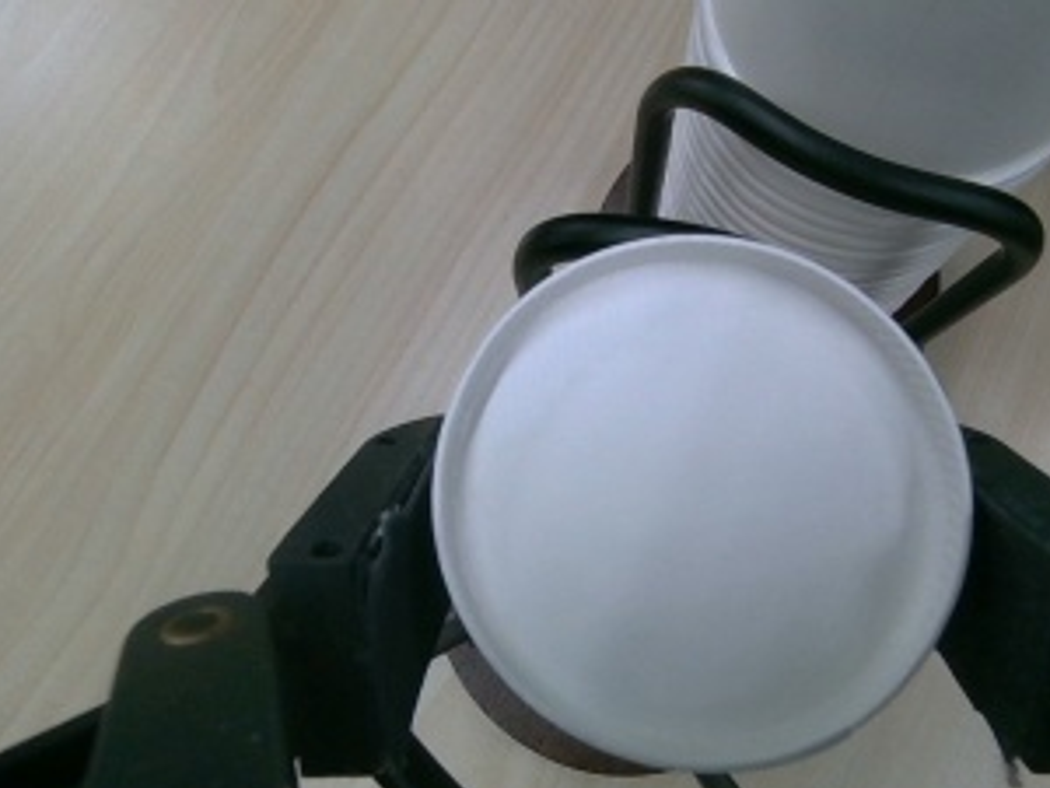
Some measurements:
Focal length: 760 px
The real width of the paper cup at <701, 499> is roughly 5.4 centimeters.
